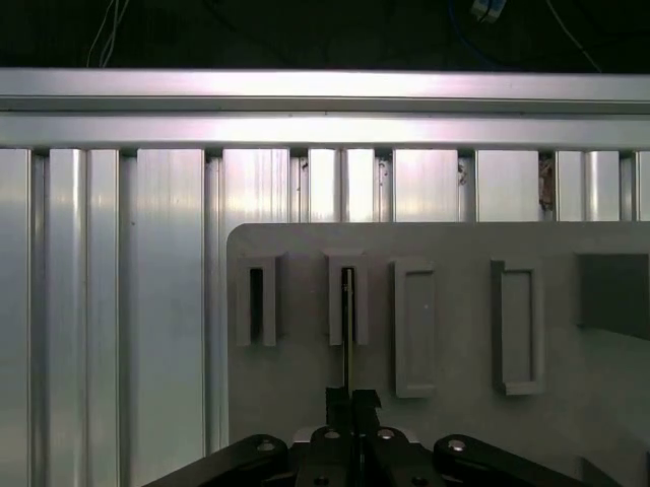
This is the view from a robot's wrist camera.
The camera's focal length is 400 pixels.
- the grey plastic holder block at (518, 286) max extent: 0.058 m
